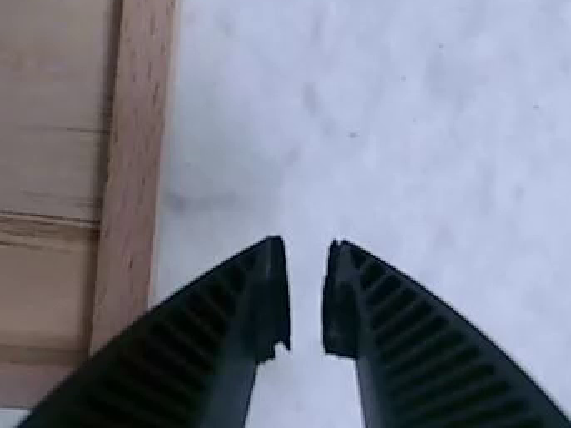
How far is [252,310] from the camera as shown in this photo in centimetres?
11.4

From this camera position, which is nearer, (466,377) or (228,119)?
(466,377)

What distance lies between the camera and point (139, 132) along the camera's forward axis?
144 mm

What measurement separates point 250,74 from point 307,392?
0.209ft

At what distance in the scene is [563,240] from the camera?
0.146 metres

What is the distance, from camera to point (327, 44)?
0.469 ft

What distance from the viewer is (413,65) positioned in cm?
14.3

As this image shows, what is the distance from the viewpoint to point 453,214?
14.6 centimetres

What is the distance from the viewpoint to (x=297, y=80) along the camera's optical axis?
0.144m

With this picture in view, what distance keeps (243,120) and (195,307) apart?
4.6cm

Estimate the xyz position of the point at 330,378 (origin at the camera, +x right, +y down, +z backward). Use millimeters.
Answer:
(9, 33, -151)

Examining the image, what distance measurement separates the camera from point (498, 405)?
0.299 feet

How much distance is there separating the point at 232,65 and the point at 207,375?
66 mm

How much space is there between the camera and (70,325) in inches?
5.94

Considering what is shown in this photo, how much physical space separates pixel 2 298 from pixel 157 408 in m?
0.070

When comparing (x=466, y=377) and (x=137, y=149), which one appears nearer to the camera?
(x=466, y=377)

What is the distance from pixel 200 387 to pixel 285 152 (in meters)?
0.060

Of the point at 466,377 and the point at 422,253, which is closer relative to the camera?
the point at 466,377

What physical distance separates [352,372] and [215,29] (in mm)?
72

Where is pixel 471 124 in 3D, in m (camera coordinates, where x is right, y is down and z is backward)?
(0.036, -0.018, -0.144)

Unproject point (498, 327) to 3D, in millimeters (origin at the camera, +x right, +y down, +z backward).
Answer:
(42, 23, -149)
